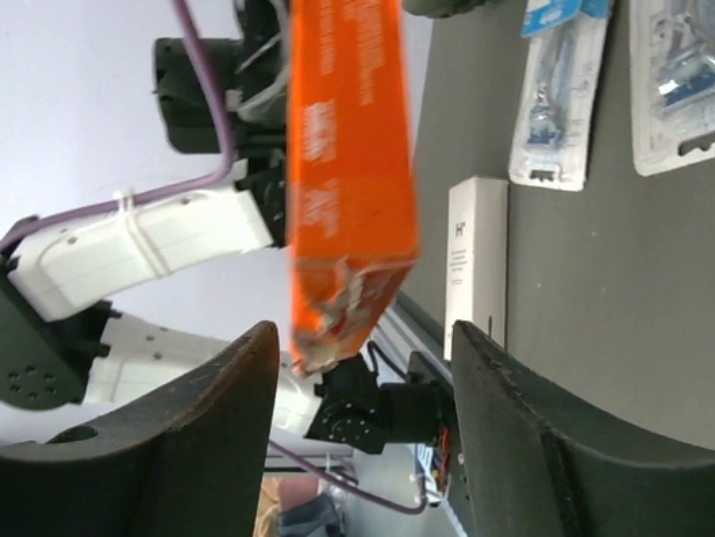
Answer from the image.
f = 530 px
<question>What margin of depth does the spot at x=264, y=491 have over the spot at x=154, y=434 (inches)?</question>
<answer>34.7</answer>
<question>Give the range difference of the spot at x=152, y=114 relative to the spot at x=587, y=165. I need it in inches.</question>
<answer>14.2</answer>
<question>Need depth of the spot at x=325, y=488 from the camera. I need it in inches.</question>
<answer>37.0</answer>
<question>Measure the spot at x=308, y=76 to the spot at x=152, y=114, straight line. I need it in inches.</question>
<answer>27.3</answer>
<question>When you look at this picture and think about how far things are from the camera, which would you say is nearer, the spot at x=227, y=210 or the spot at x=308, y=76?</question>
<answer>spot at x=308, y=76</answer>
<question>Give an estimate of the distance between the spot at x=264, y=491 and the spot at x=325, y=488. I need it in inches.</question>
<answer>4.3</answer>
